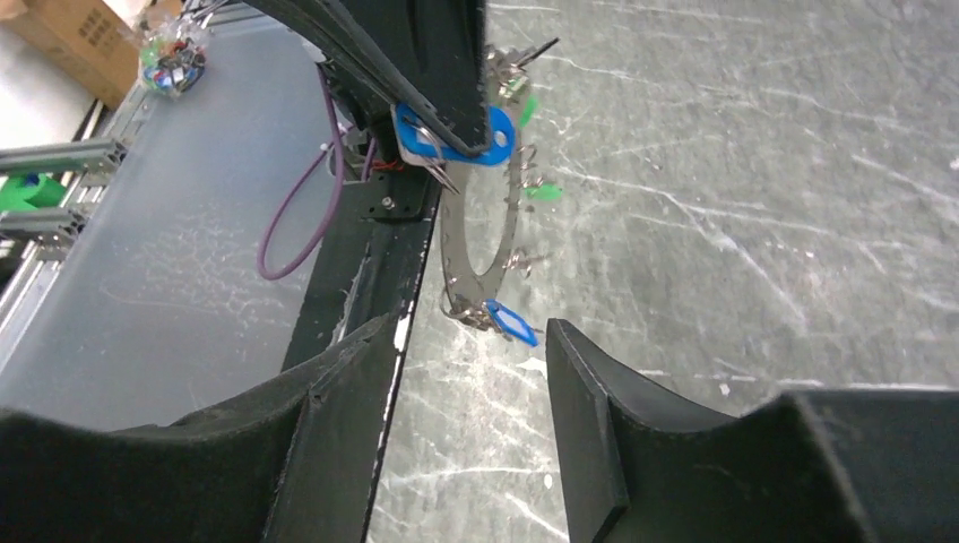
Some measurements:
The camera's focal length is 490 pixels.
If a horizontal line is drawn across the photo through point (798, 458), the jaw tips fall above it.
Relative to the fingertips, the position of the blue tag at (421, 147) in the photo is higher.
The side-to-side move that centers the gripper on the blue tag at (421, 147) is 1.8 centimetres to the left.
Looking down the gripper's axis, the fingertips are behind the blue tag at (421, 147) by 5.9 centimetres.
